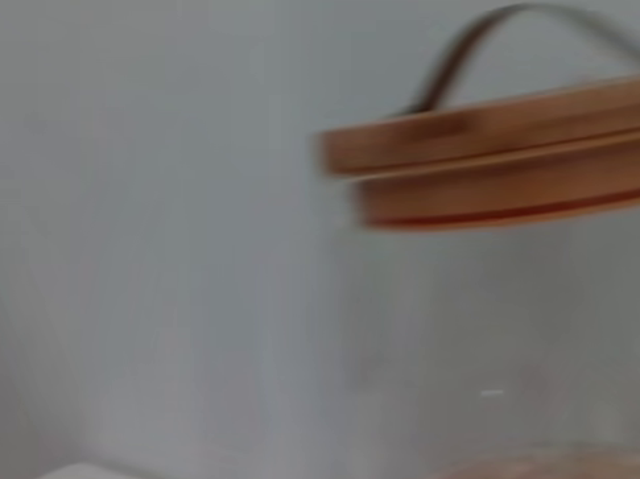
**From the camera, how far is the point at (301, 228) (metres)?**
0.569

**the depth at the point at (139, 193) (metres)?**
0.681

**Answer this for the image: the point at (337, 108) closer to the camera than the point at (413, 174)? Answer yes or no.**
No

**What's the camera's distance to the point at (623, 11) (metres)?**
0.394

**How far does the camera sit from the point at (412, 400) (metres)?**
0.539

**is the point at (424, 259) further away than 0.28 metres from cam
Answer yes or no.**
Yes

